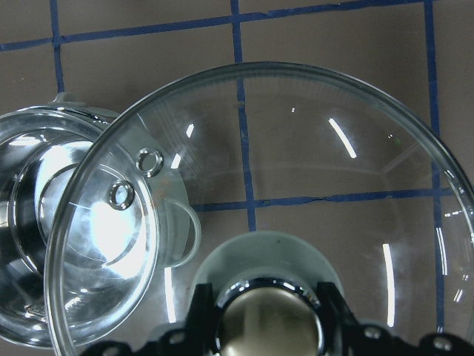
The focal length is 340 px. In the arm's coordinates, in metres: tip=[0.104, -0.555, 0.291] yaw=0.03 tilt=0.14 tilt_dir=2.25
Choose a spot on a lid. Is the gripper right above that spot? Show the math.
Lid: at (297, 155)
Going straight down, the gripper lands at: (263, 302)
Error right in the picture ≈ 0.041 m
Error up in the picture ≈ 0.085 m
Picture right, in the arm's axes = (cos(yaw), sin(yaw)) = (cos(0.03), sin(0.03)) = (1.000, 0.030)
Picture up, in the arm's axes = (-sin(yaw), cos(yaw)) = (-0.030, 1.000)
Move = error right × picture right + error up × picture up = 0.041 × (1.000, 0.030) + 0.085 × (-0.030, 1.000) = (0.038, 0.086) m
New position = tip + move = (0.104, -0.555) + (0.038, 0.086) = (0.142, -0.469) m
Distance to move = √(0.038² + 0.086²) = 0.094 m
Lined up (within 0.02 m)? 0.094 ≥ 0.02, so no
